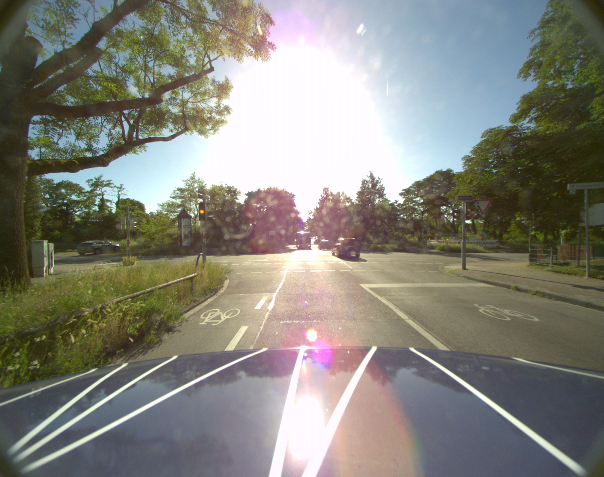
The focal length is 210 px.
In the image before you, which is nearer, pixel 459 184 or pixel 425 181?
pixel 459 184

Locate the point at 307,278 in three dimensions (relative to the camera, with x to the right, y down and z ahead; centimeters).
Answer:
(17, 156, 870)

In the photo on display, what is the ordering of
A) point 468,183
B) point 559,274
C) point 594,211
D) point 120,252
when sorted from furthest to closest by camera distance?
1. point 120,252
2. point 468,183
3. point 594,211
4. point 559,274

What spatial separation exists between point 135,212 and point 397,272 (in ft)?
166

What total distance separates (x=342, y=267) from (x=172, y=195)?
36.6 metres

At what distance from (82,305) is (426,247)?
29415 millimetres

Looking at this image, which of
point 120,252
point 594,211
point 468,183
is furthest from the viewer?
point 120,252

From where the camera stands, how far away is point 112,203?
37.9 metres

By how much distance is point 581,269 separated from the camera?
23.8 ft

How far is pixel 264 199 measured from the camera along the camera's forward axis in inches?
1639

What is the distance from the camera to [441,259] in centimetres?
1441

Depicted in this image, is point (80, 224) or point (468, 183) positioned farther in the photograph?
point (80, 224)

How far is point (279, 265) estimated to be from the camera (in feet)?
43.0

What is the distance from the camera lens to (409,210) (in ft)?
149

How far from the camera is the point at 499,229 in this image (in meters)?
44.8

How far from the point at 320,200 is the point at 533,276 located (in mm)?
51538

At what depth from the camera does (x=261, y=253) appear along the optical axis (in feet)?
80.7

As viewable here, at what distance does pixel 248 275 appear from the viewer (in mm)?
9817

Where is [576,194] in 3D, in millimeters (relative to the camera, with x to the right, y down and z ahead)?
(10616, -1811, 8251)

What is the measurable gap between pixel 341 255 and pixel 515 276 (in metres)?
10.5

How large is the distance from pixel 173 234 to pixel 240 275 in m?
31.0

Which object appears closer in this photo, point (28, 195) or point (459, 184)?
point (459, 184)

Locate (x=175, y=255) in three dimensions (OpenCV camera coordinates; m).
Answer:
(-14.08, 1.62, 23.31)
